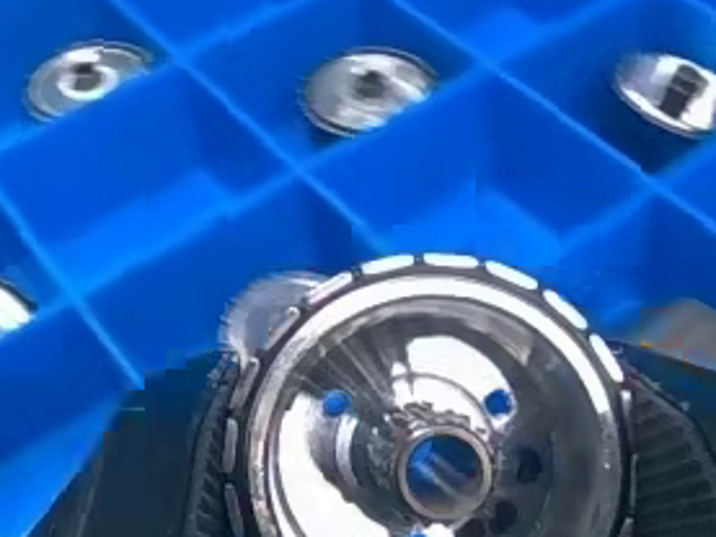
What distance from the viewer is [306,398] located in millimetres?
90

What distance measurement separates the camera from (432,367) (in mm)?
91

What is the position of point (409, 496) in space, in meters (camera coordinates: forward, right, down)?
(0.085, 0.004, 0.019)

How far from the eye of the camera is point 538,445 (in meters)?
0.09

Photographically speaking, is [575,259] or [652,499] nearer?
[652,499]

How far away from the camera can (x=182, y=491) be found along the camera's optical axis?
0.242ft

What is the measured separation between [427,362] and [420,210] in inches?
5.88

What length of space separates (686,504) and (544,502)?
0.043ft

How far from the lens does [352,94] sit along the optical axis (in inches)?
9.37

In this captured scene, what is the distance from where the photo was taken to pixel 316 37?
251 mm

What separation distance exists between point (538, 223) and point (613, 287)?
3.2 cm

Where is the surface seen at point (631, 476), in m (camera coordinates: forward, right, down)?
(0.087, 0.023, 0.017)

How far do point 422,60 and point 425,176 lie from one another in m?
0.03

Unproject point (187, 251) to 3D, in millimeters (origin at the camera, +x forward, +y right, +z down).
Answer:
(202, -34, -3)

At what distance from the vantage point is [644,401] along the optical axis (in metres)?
0.09

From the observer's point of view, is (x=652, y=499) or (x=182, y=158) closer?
(x=652, y=499)

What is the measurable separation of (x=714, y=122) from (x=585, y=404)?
0.16m

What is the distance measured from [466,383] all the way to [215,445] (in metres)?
0.02

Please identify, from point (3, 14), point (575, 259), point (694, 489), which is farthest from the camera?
point (3, 14)

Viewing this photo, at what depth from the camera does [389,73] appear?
0.790 feet

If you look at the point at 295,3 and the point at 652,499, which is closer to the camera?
the point at 652,499

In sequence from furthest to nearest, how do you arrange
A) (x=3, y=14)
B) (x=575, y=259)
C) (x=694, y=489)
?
(x=3, y=14), (x=575, y=259), (x=694, y=489)

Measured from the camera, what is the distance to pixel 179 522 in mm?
70
